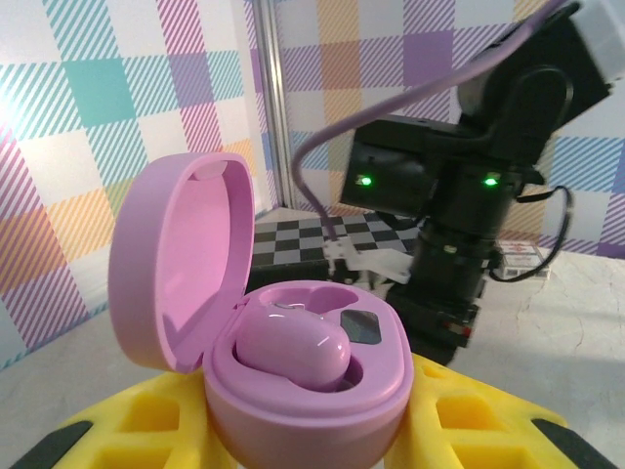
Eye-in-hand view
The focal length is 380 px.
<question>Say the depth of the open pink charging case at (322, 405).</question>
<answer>about 59 mm</answer>
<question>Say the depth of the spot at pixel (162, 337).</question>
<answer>about 61 mm</answer>
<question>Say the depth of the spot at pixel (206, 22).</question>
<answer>about 697 mm</answer>
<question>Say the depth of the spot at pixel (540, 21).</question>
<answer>about 228 mm</answer>
